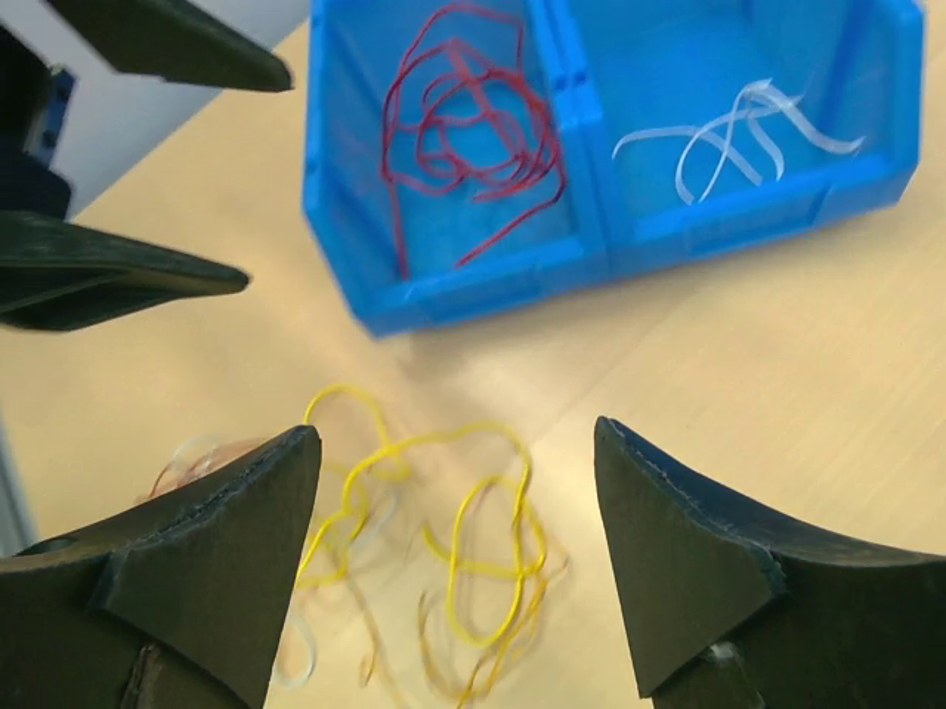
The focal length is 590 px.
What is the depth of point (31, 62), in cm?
21.6
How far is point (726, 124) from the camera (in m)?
0.380
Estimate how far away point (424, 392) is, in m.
0.371
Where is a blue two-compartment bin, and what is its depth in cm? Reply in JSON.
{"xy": [618, 67], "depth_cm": 43.0}
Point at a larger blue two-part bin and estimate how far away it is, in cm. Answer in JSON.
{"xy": [668, 62], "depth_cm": 41.6}
